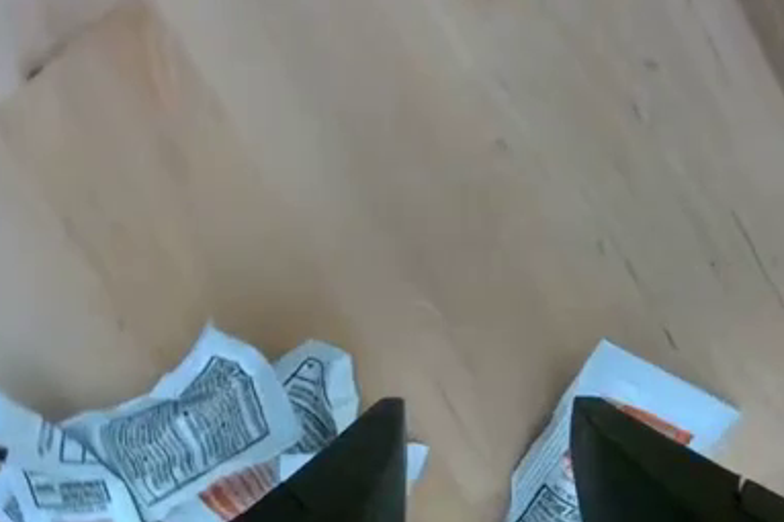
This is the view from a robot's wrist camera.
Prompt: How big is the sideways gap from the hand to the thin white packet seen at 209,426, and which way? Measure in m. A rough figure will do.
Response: Left by 0.06 m.

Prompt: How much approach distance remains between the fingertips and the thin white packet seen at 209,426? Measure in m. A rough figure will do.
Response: 0.02 m.

